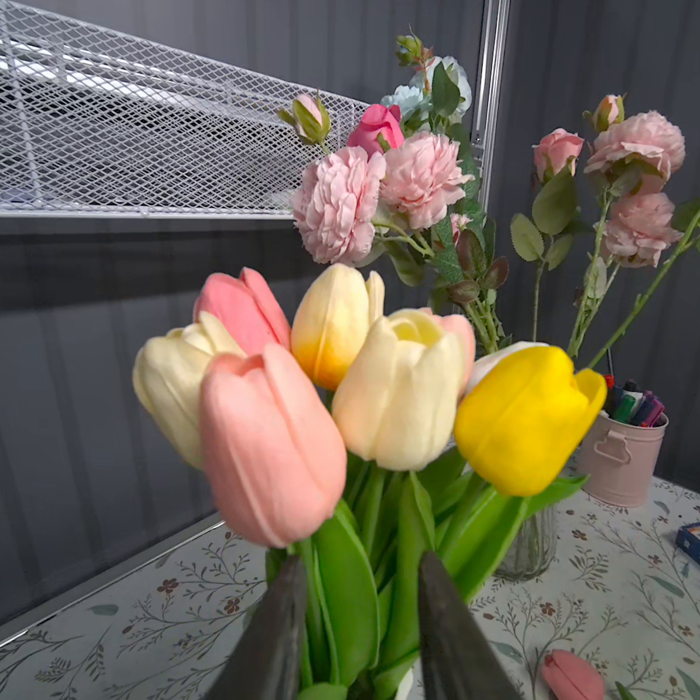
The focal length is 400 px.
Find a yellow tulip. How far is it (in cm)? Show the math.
Pixel: (524, 421)
Opposite edges: (480, 475), (563, 351)
Size in the image = sqrt((563 - 480)^2 + (475 - 351)^2) = 149 px
Real size ≈ 4.2 cm
Distance from the camera = focal length * real size / size in the image = 400 * 4.2 / 149 = 11.3 cm
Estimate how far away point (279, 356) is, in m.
0.092
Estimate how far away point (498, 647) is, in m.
0.361
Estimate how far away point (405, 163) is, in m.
0.280
